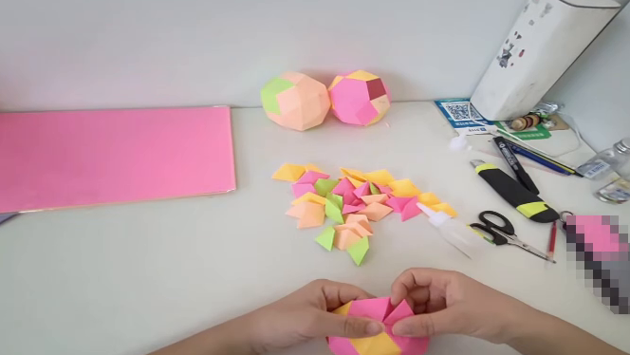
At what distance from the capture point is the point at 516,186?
39.1cm

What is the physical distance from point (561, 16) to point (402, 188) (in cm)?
32.3

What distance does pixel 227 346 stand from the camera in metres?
0.22

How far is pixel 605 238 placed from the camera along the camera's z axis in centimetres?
31.2

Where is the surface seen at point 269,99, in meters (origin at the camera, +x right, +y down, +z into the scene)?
(-0.053, -0.131, 0.443)

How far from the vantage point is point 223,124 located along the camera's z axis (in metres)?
0.50

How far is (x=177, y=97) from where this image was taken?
1.732ft

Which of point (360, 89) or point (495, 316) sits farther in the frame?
point (360, 89)

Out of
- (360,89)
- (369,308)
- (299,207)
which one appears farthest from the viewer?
(360,89)

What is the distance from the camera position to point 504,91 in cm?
46.3

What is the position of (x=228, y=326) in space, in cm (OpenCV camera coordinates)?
(-6.8, 15.6, 23.3)

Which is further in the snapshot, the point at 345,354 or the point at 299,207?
the point at 299,207

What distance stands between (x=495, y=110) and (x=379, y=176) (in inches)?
10.71

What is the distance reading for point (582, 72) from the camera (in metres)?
0.48

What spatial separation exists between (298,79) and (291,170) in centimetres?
15.3

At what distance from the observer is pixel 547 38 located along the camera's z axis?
0.38 meters

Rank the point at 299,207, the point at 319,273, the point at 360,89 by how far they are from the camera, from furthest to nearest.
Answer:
the point at 360,89 > the point at 299,207 > the point at 319,273

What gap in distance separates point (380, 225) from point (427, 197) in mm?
80

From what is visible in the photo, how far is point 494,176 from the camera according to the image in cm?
40.8

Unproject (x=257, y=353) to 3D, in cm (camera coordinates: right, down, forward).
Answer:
(-4.9, 19.6, 23.8)

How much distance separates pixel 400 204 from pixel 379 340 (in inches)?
8.28

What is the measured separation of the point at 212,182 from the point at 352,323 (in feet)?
0.97

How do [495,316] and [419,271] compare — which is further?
[419,271]
